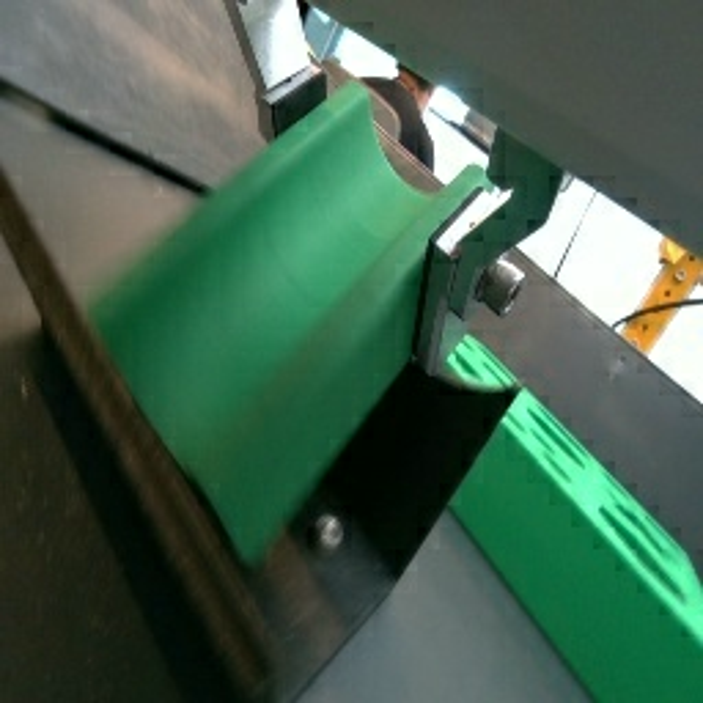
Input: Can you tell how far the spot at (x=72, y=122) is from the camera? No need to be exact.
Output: Looks like 27 cm.
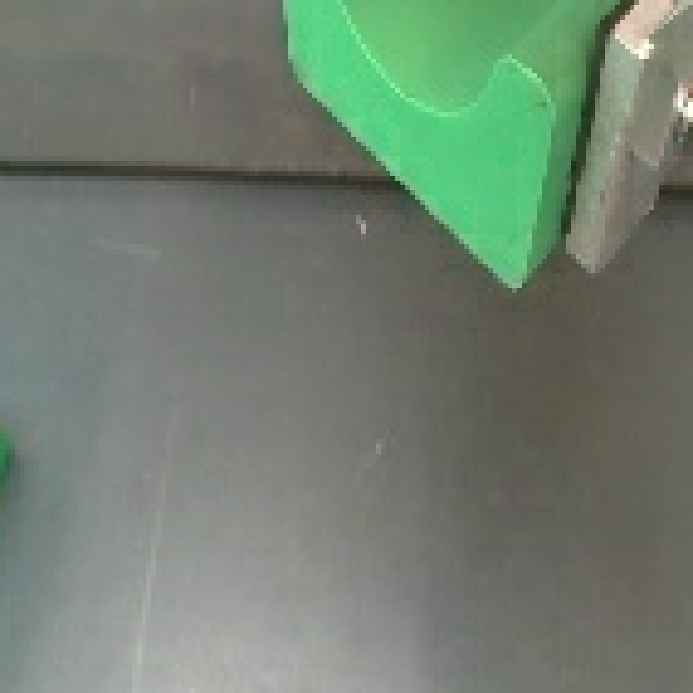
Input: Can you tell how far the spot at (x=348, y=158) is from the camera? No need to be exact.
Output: Looks like 32 cm.
